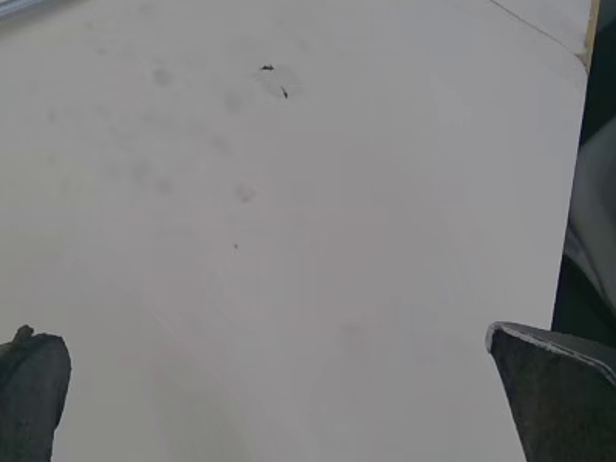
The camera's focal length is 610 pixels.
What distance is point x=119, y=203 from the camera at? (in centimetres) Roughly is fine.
Relative to the camera, point x=119, y=203 sits at a depth of 17 cm.

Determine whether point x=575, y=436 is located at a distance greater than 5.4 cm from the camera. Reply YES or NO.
YES

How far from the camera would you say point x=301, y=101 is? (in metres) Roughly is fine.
From where the picture was taken, point x=301, y=101 is about 0.22 m away.

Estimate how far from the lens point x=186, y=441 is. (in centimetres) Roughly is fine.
The depth of point x=186, y=441 is 15 cm.

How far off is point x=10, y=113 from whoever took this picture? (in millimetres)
From the viewpoint of this photo, point x=10, y=113 is 172 mm away.

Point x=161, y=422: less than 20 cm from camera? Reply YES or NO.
YES

